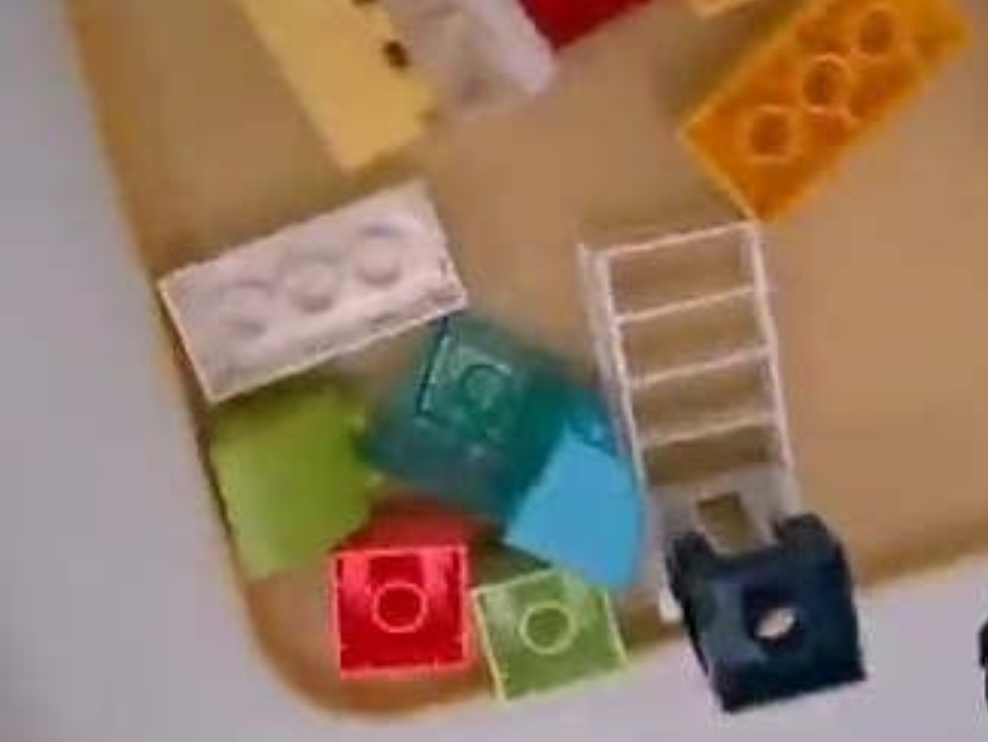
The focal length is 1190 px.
[request] Is the orange brick at pixel (831, 74) left of the robot's gripper in this frame? Reply YES or NO.
[reply] NO.
[request] fingertips past the orange brick at pixel (831, 74) after moving the gripper 8 cm forward? Reply YES or NO.
[reply] NO.
